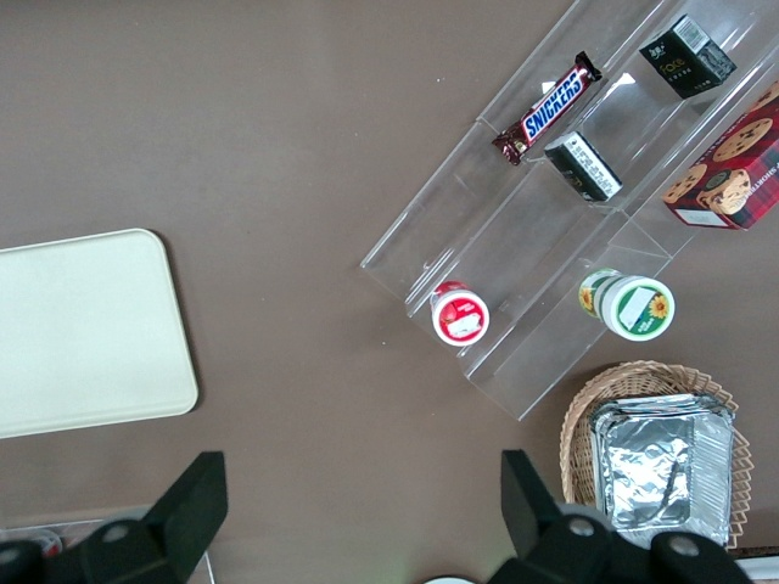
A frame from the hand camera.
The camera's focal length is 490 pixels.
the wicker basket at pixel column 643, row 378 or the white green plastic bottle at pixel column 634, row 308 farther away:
The wicker basket
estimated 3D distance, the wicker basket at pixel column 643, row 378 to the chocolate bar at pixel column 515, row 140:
357 millimetres
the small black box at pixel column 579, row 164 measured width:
36 millimetres
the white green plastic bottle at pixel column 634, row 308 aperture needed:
50 millimetres
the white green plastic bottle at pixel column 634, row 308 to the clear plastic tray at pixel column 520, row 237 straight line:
236 millimetres
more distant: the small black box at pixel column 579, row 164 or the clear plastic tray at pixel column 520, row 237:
The clear plastic tray
